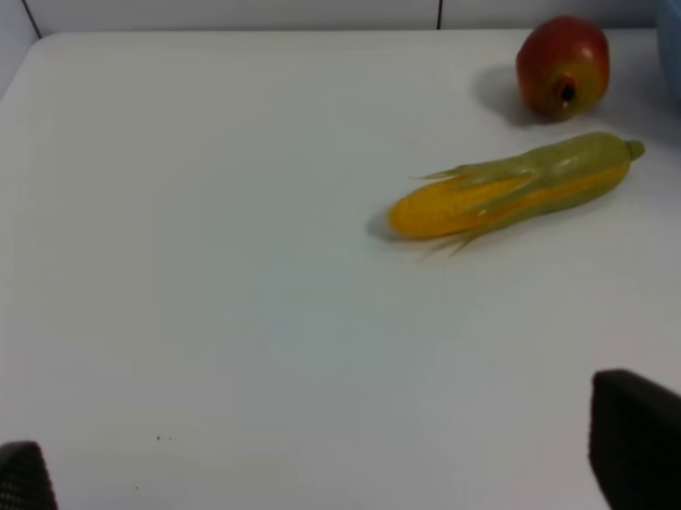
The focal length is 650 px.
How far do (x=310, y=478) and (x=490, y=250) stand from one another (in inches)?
7.49

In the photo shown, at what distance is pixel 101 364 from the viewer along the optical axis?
38.1 cm

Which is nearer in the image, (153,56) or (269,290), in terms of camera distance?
(269,290)

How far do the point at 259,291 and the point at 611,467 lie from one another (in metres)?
0.313

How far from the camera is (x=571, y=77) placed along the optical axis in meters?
0.467

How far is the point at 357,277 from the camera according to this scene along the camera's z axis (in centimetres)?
41.9

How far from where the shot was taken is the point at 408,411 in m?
0.357

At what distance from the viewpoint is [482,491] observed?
1.076ft

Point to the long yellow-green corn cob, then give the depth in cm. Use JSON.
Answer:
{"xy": [513, 193], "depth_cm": 41.7}

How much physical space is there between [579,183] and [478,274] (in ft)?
0.297

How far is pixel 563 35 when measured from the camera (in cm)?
47.0

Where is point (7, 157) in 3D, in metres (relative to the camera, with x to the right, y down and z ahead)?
(-0.253, -0.074, 0.503)

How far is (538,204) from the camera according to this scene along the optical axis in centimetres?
42.8

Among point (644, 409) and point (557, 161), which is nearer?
point (644, 409)

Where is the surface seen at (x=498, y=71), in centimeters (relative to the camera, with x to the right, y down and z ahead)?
(13.5, -15.7, 56.2)

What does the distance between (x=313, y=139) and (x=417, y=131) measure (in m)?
0.082

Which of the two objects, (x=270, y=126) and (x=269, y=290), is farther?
(x=270, y=126)

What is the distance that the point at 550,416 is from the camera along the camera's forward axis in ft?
1.160
